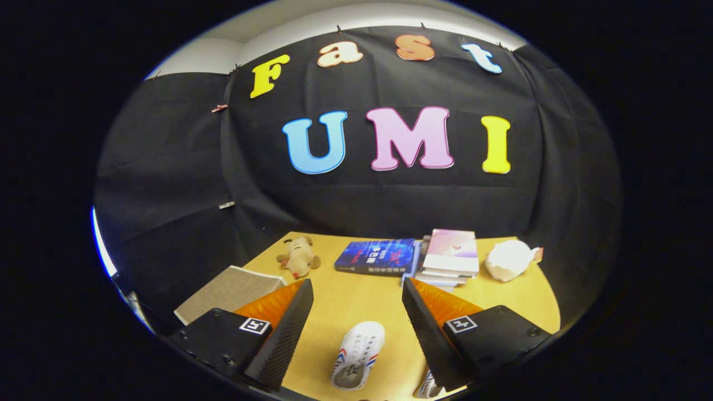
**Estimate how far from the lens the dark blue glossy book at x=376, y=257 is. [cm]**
60.0 cm.

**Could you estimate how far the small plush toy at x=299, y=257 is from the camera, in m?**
0.630 m.

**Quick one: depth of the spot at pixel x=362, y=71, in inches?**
24.6 in.

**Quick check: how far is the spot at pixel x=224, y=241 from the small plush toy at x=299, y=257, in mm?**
634 mm.

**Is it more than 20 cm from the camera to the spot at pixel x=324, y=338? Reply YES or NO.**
YES.

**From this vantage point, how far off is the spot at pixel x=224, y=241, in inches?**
33.6 in.

